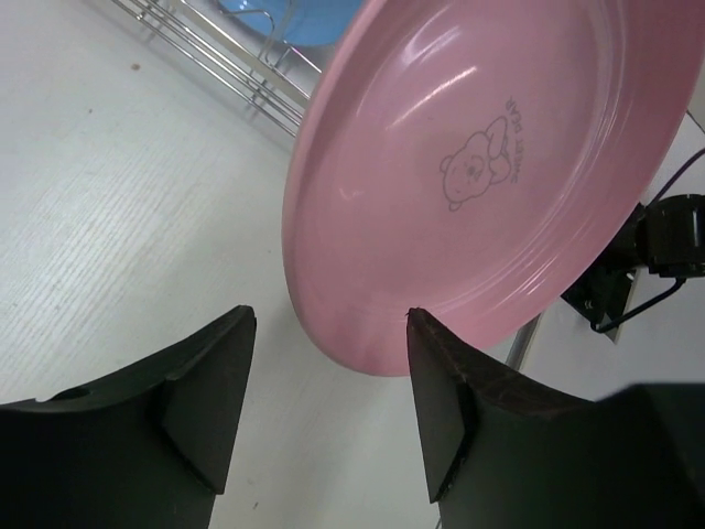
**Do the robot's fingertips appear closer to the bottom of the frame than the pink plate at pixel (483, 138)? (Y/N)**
Y.

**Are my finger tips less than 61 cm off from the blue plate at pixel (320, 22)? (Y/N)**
Y

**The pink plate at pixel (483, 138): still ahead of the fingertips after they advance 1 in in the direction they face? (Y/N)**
Y

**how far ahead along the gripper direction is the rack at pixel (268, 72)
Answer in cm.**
Projected onto the approach axis, the distance from the fingertips to the rack at pixel (268, 72) comes to 22.3 cm.

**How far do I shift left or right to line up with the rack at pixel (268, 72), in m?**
Relative to the jaws, the side-to-side position of the rack at pixel (268, 72) is 0.051 m left.

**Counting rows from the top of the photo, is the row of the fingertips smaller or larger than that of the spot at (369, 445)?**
The row number is smaller for the fingertips.

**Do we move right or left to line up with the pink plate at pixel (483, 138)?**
The pink plate at pixel (483, 138) is positioned to the gripper's right.

